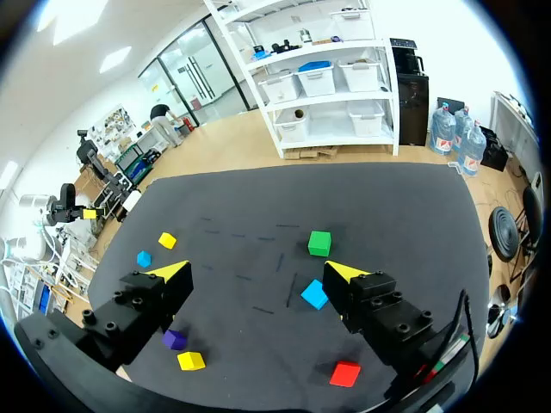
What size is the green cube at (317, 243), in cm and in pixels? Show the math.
Real span ≈ 3.6 cm
Edges: (307, 243), (331, 243)
Span in pixels = 331 - 307 = 24 px
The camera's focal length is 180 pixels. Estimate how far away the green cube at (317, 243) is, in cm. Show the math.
Depth = focal length * real span / span in pixels = 180 * 3.6 / 24 = 27.0 cm
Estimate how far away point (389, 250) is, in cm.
22.9
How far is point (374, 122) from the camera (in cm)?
114.3
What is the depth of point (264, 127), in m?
2.413
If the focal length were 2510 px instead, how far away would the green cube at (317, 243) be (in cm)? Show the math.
Depth = focal length * real span / span in pixels = 2510 * 3.6 / 24 = 376.5 cm
